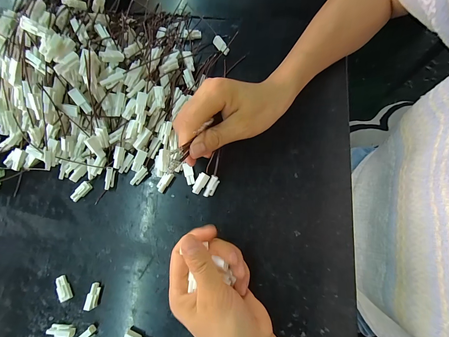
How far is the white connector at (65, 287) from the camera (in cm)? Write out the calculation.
Edges: (58, 276), (67, 301)
Real size ~ 2.7 cm
Size in pixels = sqrt((67 - 58)**2 + (301 - 276)**2) = 27 px
Focal length ~ 230 px
Distance = focal length * real size / size in pixels = 230 * 2.7 / 27 = 23.0 cm
